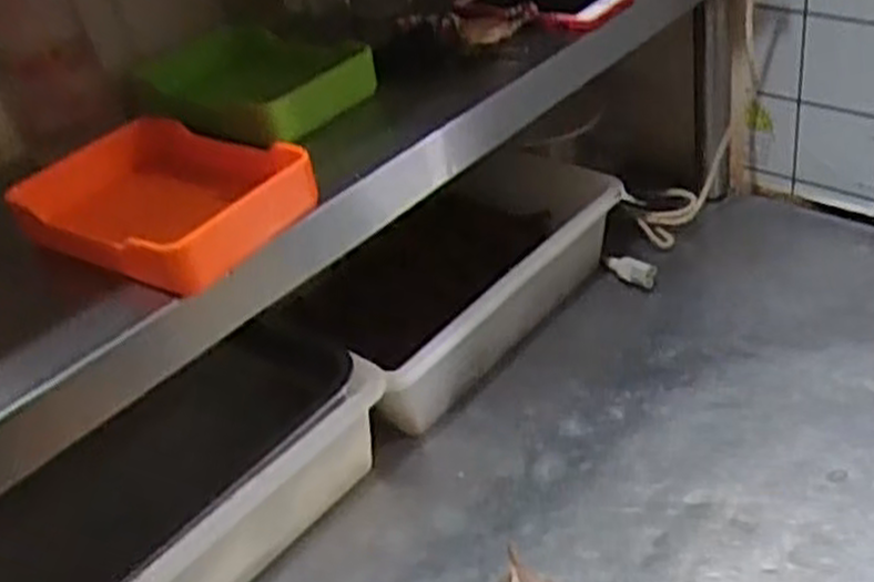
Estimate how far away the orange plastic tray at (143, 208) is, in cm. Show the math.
Edges: (22, 180), (282, 230)
Real size ≈ 17.2 cm
Size in pixels = √((282 − 22)² + (230 − 180)²) = 265 px
Focal length ≈ 890 px
Distance from the camera = focal length × real size ÷ size in pixels = 890 × 17.2 ÷ 265 = 57.8 cm
